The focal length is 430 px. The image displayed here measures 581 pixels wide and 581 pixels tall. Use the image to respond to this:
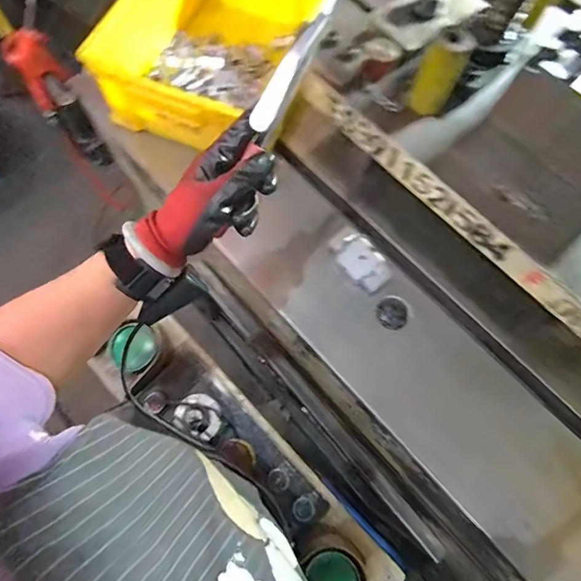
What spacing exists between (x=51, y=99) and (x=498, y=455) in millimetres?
857

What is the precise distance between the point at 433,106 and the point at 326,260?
0.232 m

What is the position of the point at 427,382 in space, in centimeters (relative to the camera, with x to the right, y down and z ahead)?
(18.0, 12.0, 57.9)

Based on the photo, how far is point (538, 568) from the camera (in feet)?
1.639

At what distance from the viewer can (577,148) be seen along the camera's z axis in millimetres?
465

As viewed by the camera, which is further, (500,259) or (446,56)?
(500,259)

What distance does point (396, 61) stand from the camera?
54.4 centimetres

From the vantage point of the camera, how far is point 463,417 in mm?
548

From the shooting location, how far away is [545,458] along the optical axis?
19.98 inches

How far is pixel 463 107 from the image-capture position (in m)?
0.533

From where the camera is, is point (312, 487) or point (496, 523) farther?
point (312, 487)

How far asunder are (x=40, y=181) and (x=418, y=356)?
1.707m

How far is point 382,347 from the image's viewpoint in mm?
602

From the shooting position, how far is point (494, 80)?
53.6 centimetres

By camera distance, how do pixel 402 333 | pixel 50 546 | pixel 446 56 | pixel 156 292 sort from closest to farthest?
pixel 50 546 → pixel 156 292 → pixel 446 56 → pixel 402 333

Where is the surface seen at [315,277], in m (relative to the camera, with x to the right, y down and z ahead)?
(0.034, -0.018, 0.599)

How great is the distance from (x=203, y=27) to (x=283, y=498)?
81.1cm

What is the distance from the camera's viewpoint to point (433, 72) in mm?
483

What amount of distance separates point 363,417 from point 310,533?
16.8cm

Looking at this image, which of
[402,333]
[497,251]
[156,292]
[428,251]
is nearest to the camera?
[156,292]

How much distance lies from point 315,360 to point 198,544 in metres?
0.363

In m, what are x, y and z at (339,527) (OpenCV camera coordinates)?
(0.067, 0.325, 0.610)
